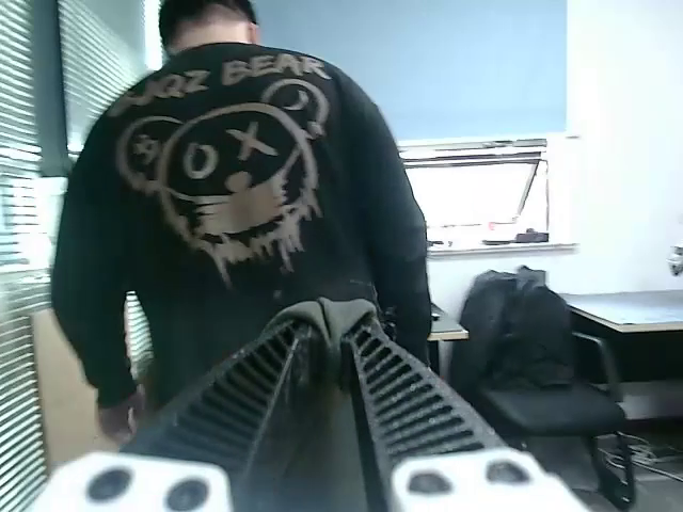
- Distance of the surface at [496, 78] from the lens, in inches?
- 96.7 in
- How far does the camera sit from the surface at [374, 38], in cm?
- 242.3 cm
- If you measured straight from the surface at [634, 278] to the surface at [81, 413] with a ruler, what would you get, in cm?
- 261.0 cm
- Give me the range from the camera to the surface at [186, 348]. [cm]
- 64.0 cm
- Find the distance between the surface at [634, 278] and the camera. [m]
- 2.586 m
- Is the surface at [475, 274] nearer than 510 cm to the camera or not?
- Yep
